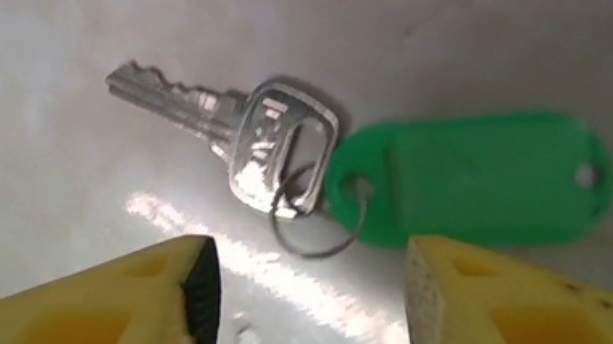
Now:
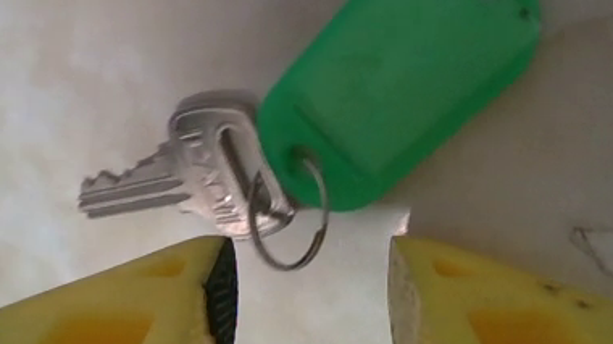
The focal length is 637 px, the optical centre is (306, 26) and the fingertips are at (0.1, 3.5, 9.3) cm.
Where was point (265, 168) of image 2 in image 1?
[316, 169]
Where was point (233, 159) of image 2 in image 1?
[291, 144]
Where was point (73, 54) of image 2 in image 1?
out of view
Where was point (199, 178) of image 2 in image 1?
[252, 137]
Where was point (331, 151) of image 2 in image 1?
[386, 195]
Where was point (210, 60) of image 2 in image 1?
[333, 66]
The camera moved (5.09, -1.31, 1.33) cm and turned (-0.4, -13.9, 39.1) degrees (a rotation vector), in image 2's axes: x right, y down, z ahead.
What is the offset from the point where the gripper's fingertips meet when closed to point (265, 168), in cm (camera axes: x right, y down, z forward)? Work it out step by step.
Match in image 1: (316, 169)
Lens distortion: small
With the camera's turn undone = (316, 169) rotated by (0.4, 13.9, -39.1) degrees = (555, 79)
Shift in x = 555 − 265 = 290 px
Pixels from centre = 555 − 306 = 249 px
Depth = (focal length × move right − pixels from centre × move ahead) ÷ shift = (637 × 5.09 − 249 × 1.33) ÷ 290 = (3242.33 − 331.17) ÷ 290 = 2911.16 ÷ 290 = 10.0 cm
Right of the camera = (x − centre x) × depth ÷ focal length = (265 − 306) × 10.0 ÷ 637 = -0.6 cm
Down from the camera = (y − centre y) × depth ÷ focal length = (168 − 26) × 10.0 ÷ 637 = 2.2 cm
From the fingertips = (right, down, depth) − fingertips = (-0.6, 2.2, 10.0) − (0.1, 3.5, 9.3) = (-0.7, -1.3, 0.7) cm
If I closed now, would that point be between the fingertips? maybe
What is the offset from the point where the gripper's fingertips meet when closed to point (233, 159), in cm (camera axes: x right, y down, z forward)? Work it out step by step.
Match in image 1: (291, 144)
Lens distortion: small
With the camera's turn undone = (291, 144) rotated by (0.4, 13.9, -39.1) degrees = (516, 74)
Shift in x = 516 − 233 = 283 px
Pixels from centre = 516 − 306 = 210 px
Depth = (focal length × move right − pixels from centre × move ahead) ÷ shift = (637 × 5.09 − 210 × 1.33) ÷ 283 = (3242.33 − 279.3) ÷ 283 = 2963.03 ÷ 283 = 10.5 cm
Right of the camera = (x − centre x) × depth ÷ focal length = (233 − 306) × 10.5 ÷ 637 = -1.2 cm
Down from the camera = (y − centre y) × depth ÷ focal length = (159 − 26) × 10.5 ÷ 637 = 2.2 cm
From the fingertips = (right, down, depth) − fingertips = (-1.2, 2.2, 10.5) − (0.1, 3.5, 9.3) = (-1.3, -1.3, 1.2) cm
If I closed now, would that point be between the fingertips? no
